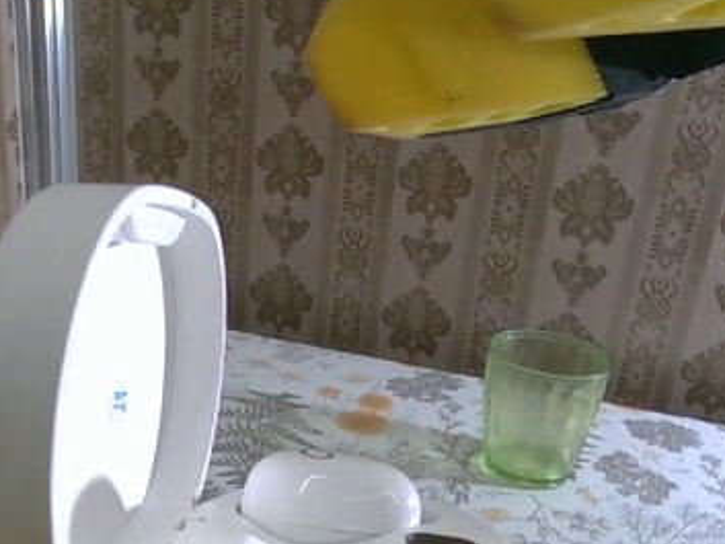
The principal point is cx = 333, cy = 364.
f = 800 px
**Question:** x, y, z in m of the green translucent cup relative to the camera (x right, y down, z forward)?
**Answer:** (0.135, 0.009, 0.507)

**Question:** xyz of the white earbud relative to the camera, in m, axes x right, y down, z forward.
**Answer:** (-0.003, 0.015, 0.089)

